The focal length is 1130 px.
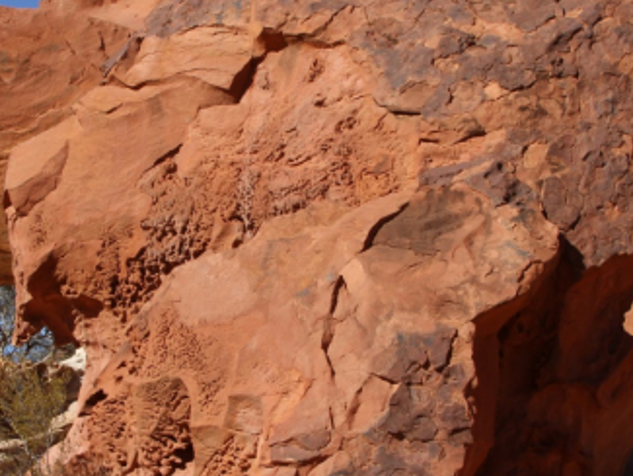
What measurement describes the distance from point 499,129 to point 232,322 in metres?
2.07

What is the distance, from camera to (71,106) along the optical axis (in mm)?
8826

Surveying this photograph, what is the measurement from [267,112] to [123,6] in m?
2.77

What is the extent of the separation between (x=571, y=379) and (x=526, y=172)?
1338mm

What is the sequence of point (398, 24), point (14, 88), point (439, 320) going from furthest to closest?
point (14, 88) > point (398, 24) > point (439, 320)

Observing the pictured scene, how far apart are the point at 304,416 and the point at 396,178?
5.52 ft

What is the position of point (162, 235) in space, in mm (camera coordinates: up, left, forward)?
(21, 1067, 7760)

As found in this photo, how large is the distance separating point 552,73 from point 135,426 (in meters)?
3.53

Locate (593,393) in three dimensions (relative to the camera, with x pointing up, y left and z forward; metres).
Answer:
(-0.98, -1.75, 7.28)

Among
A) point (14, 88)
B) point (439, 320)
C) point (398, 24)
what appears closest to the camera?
point (439, 320)

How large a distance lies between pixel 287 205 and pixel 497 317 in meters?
1.63

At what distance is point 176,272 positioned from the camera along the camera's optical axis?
753cm

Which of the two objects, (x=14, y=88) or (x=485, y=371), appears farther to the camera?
(x=14, y=88)

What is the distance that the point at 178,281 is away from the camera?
7.43 m

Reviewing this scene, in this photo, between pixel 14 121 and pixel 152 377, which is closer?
pixel 152 377

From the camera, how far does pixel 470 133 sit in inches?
282

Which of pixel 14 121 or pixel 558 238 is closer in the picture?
pixel 558 238

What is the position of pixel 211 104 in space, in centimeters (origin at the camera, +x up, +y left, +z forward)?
(96, 76, 808)

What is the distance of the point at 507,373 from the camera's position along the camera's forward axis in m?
7.18

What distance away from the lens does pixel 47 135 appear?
8.61 meters

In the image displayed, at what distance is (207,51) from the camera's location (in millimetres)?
8174

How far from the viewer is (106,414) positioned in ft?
24.6

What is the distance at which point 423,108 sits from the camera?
7.26 metres
